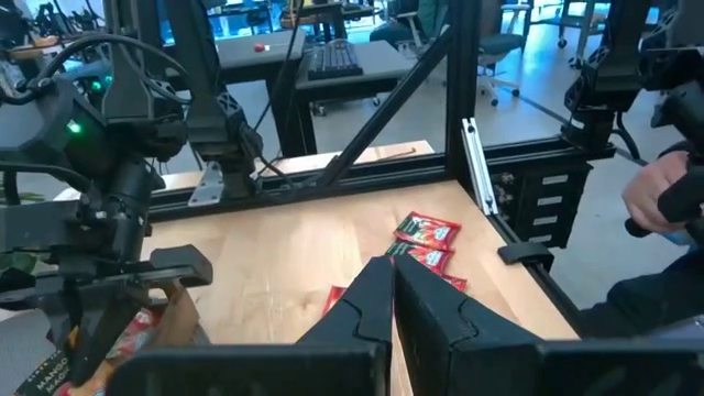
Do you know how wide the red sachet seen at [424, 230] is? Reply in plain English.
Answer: I'd estimate 7.2 cm.
